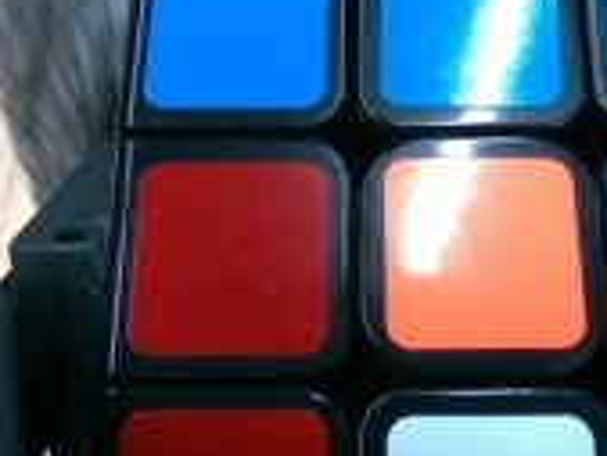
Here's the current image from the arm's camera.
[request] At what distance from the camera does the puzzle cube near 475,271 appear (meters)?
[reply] 0.070 m
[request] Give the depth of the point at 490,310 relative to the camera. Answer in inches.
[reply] 2.7 in
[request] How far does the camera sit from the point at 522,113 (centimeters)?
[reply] 7.4 cm
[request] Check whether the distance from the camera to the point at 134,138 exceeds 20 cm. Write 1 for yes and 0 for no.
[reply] 0
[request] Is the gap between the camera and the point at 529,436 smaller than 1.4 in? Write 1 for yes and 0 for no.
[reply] 0
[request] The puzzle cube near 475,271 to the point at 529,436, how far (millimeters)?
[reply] 15 mm
